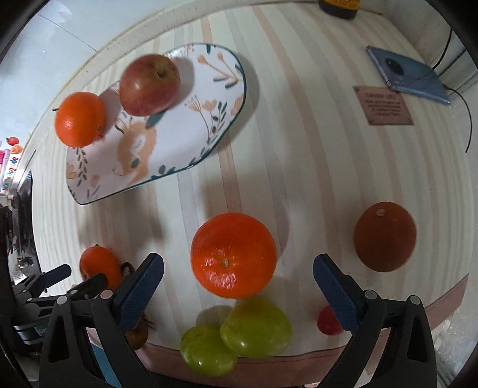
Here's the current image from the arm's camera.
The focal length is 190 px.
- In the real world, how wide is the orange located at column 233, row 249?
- ~6.0 cm
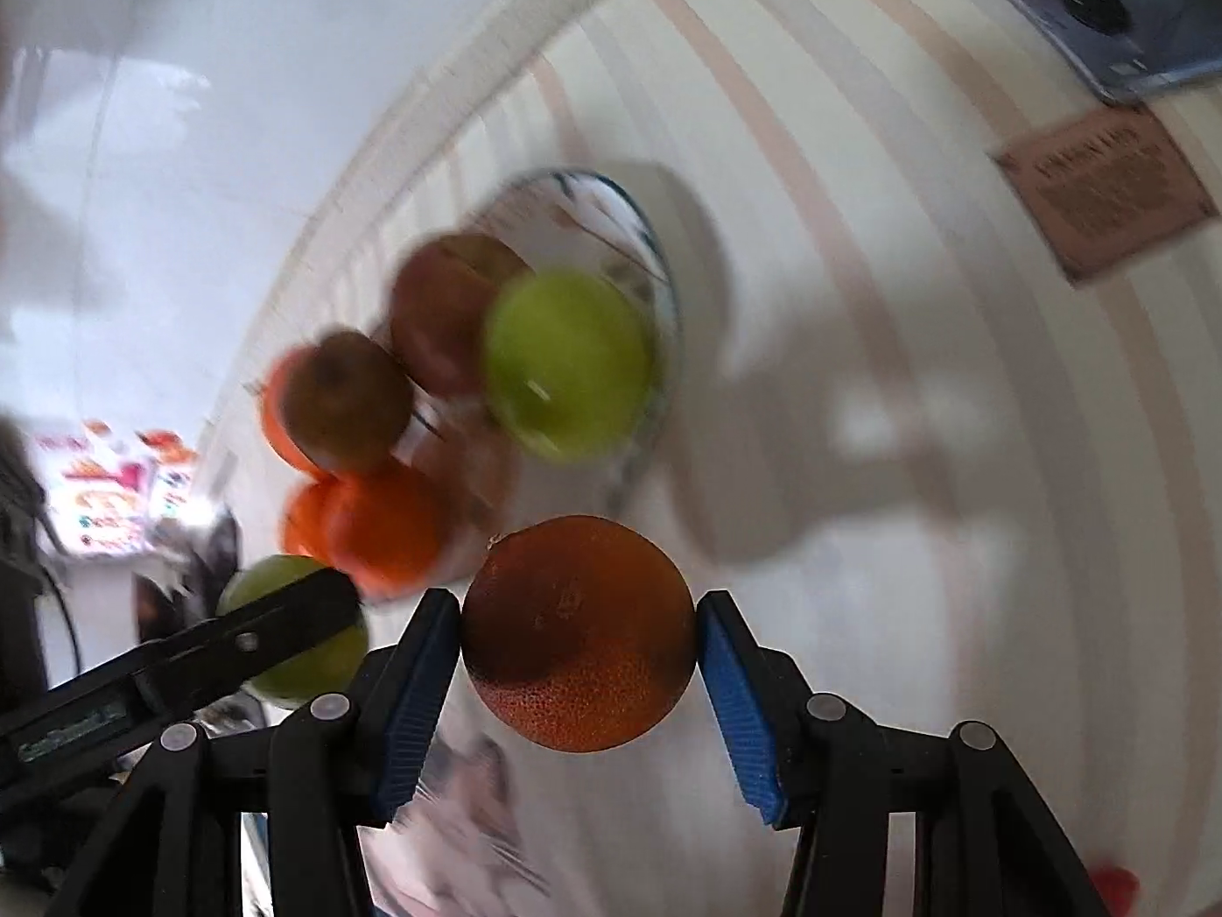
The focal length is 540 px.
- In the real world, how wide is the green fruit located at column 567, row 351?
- ~5.3 cm
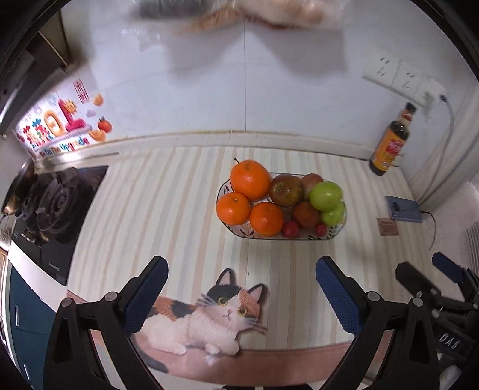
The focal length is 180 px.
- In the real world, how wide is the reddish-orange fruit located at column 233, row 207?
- ~6.1 cm
